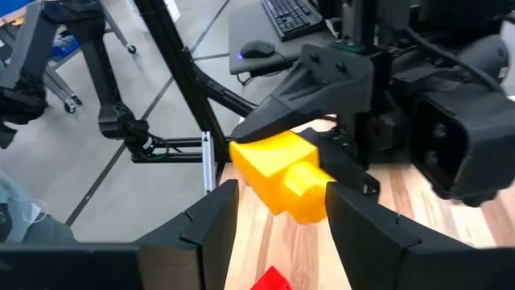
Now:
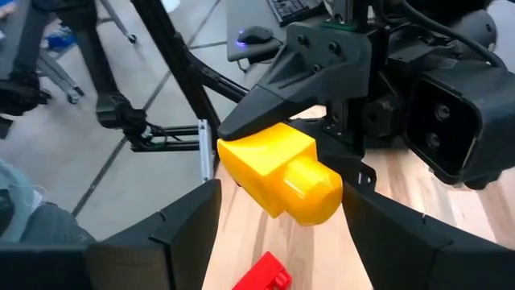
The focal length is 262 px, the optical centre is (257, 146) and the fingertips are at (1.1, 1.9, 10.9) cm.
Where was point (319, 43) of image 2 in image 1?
[329, 62]
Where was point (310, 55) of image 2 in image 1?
[319, 71]
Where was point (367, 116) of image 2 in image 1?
[372, 130]
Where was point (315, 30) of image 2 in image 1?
[326, 50]
